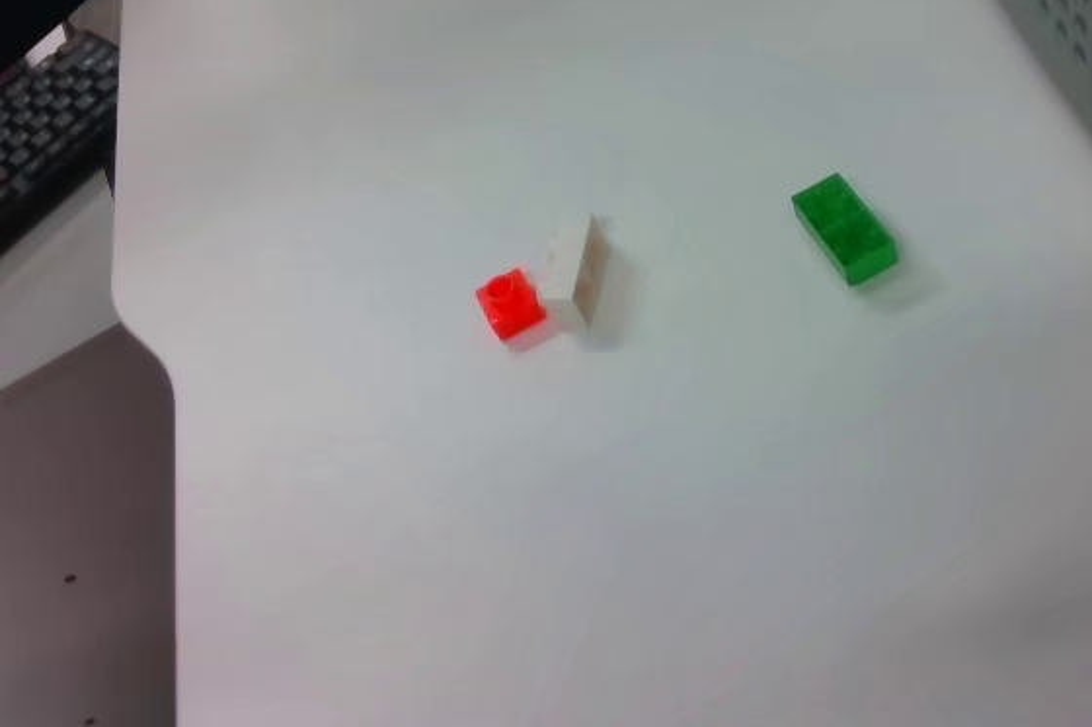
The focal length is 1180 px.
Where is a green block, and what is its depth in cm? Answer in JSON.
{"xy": [860, 248], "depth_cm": 31.9}
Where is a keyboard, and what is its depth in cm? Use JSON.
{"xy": [59, 104], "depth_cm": 79.6}
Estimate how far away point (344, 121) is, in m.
0.434
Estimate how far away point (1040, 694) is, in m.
0.252
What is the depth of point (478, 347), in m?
0.352
